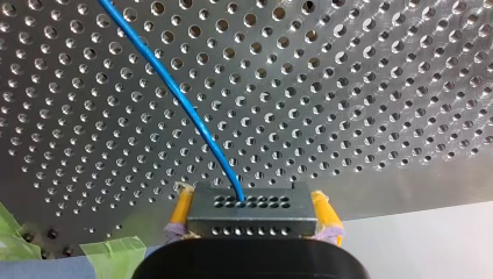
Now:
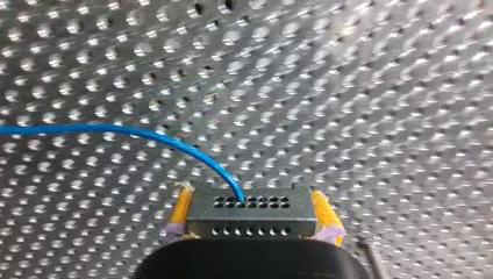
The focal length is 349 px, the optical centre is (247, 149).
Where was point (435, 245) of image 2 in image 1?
out of view
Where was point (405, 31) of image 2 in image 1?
out of view
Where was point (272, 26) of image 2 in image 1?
out of view
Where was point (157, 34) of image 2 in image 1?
out of view
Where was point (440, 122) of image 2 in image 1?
out of view
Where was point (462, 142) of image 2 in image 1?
out of view
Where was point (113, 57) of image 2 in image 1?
out of view
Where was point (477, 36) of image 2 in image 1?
out of view
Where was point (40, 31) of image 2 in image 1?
out of view
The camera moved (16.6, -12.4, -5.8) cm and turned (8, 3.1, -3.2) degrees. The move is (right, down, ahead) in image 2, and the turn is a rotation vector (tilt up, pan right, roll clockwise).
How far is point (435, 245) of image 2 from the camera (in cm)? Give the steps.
In image 1: out of view, so can't triangulate
Depth ≈ 32.5 cm
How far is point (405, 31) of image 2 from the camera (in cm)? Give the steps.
In image 1: out of view, so can't triangulate
Depth ≈ 23.4 cm
